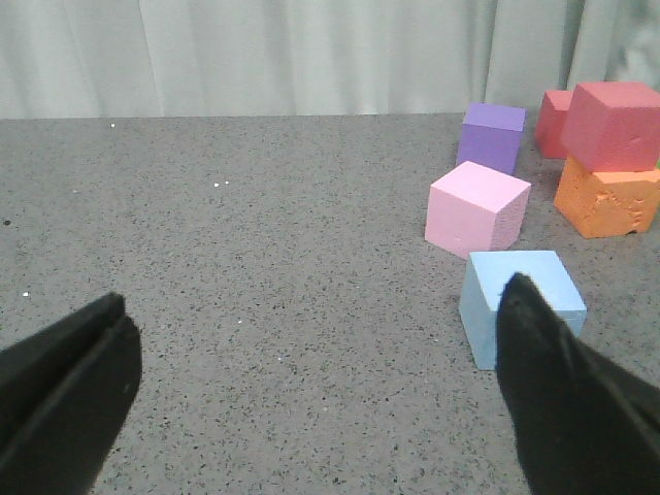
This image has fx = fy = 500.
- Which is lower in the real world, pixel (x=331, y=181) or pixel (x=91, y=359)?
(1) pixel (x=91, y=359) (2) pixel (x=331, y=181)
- 2
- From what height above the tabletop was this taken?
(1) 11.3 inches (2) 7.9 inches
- 1
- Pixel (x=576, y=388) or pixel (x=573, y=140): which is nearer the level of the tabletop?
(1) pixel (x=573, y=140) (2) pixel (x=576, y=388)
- 1
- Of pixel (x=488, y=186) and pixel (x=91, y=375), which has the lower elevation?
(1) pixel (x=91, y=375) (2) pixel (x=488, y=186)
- 2
